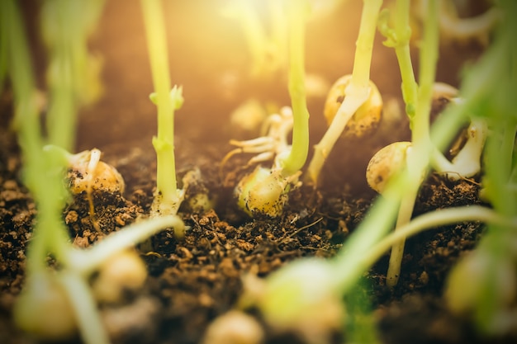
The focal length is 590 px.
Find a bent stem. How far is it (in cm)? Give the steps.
Location: (434, 223)
Edges: (357, 261), (514, 217)
Size in pixels = √((514 − 357)² + (261 − 217)²) = 163 px
Physical size ≈ 1.7 cm
Distance from the camera = focal length × physical size / size in pixels = 590 × 1.7 / 163 = 6.2 cm
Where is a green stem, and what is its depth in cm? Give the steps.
Location: (120, 242)
Edges: (70, 266), (177, 216)
Size in pixels = √((177 − 70)² + (266 − 216)²) = 118 px
Physical size ≈ 1.3 cm
Distance from the camera = focal length × physical size / size in pixels = 590 × 1.3 / 118 = 6.5 cm
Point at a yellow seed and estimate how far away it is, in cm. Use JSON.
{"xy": [361, 115], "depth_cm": 8.3}
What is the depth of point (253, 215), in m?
0.081
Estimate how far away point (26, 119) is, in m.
0.061
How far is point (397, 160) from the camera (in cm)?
7.4
